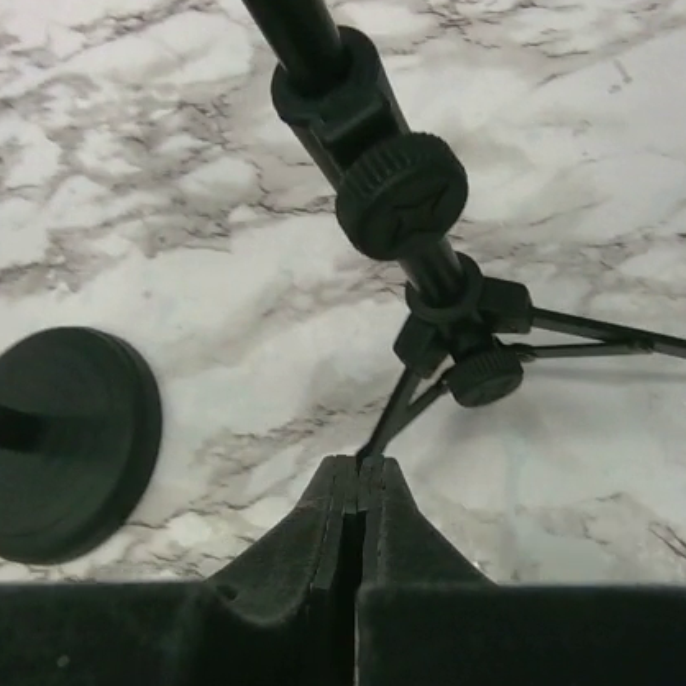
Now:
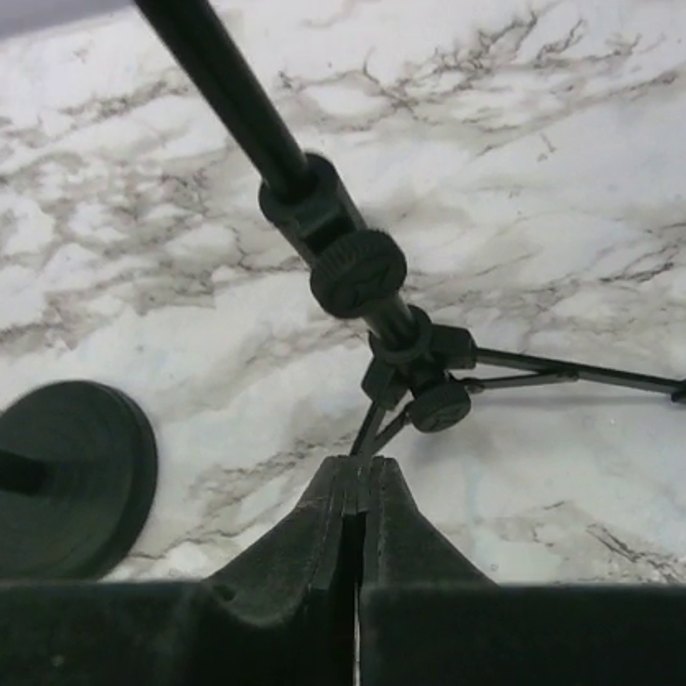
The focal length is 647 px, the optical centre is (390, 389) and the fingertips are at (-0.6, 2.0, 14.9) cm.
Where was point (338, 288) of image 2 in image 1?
[373, 215]
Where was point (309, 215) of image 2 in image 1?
[338, 112]
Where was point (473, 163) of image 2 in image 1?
[533, 94]
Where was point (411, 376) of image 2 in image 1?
[453, 339]
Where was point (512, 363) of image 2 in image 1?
[572, 329]
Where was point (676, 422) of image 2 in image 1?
out of view
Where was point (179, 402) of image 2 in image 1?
[188, 356]
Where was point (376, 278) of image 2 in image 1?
[427, 201]
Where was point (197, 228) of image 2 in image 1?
[215, 162]
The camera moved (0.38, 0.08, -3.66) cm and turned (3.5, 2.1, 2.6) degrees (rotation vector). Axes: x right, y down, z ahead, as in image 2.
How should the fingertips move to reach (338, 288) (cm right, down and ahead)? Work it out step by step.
In image 1: (373, 215)
Lens distortion: small
With the camera's turn undone = (373, 215) rotated by (-3.5, -2.1, -2.6) degrees = (343, 258)
Parallax in y = 258 - 288 = -30 px
Pixels from centre = 258 - 389 = -131 px
Depth = (focal length * move down - pixels from centre * move ahead) / parallax = (647 * 0.08 - (-131) * (-3.66)) / (-30) = (51.76 - 479.46) / (-30) = -427.7 / (-30) = 14.3 cm
Right of the camera = (x - centre x) * depth / focal length = (338 - 390) * 14.3 / 647 = -1.1 cm
Down from the camera = (y - centre y) * depth / focal length = (288 - 389) * 14.3 / 647 = -2.2 cm
From the fingertips = (right, down, depth) - fingertips = (-1.1, -2.2, 14.3) - (-0.6, 2.0, 14.9) = (-0.5, -4.2, -0.6) cm
Between the fingers? no
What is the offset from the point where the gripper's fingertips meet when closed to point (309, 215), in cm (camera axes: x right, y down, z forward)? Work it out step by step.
In image 1: (338, 112)
Lens distortion: small
With the camera's turn undone = (338, 112) rotated by (-3.5, -2.1, -2.6) degrees = (304, 160)
Parallax in y = 160 - 215 = -55 px
Pixels from centre = 160 - 389 = -229 px
Depth = (focal length * move down - pixels from centre * move ahead) / parallax = (647 * 0.08 - (-229) * (-3.66)) / (-55) = (51.76 - 838.14) / (-55) = -786.38 / (-55) = 14.3 cm
Right of the camera = (x - centre x) * depth / focal length = (309 - 390) * 14.3 / 647 = -1.8 cm
Down from the camera = (y - centre y) * depth / focal length = (215 - 389) * 14.3 / 647 = -3.8 cm
From the fingertips = (right, down, depth) - fingertips = (-1.8, -3.8, 14.3) - (-0.6, 2.0, 14.9) = (-1.2, -5.8, -0.6) cm
Between the fingers? no
